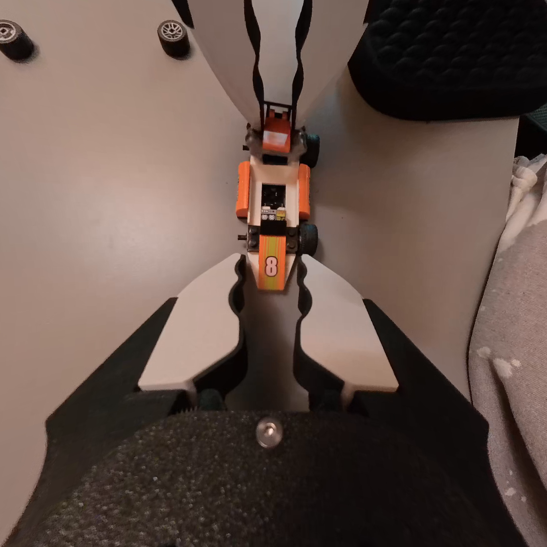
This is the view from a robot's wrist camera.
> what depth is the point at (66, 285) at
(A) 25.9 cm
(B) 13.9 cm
(B) 13.9 cm
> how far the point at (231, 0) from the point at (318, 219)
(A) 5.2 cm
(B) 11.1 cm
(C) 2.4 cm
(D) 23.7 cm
(B) 11.1 cm
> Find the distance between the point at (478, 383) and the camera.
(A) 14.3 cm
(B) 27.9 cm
(A) 14.3 cm
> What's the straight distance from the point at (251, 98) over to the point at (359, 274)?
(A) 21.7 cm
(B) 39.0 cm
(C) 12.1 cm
(C) 12.1 cm
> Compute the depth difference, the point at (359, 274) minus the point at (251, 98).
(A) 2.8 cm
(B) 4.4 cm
(B) 4.4 cm
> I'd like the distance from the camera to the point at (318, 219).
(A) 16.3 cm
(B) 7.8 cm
(A) 16.3 cm
